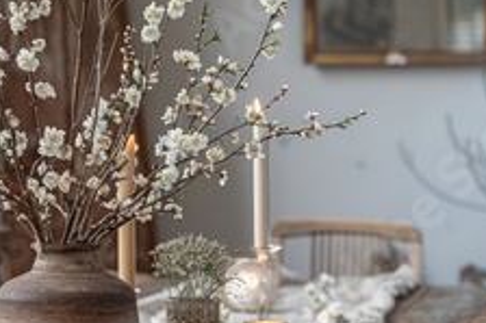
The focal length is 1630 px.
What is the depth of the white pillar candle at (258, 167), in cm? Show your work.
Edges: (256, 97), (262, 256)
Physical span: about 26.3 cm
Span in pixels = sqrt((262 - 256)^2 + (256 - 97)^2) = 159 px
Distance from the camera = focal length * physical span / span in pixels = 1630 * 26.3 / 159 = 269.6 cm
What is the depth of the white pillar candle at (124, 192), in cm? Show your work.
Edges: (128, 136), (126, 283)
Physical span: about 22.2 cm
Span in pixels = sqrt((128 - 126)^2 + (283 - 136)^2) = 147 px
Distance from the camera = focal length * physical span / span in pixels = 1630 * 22.2 / 147 = 246.2 cm
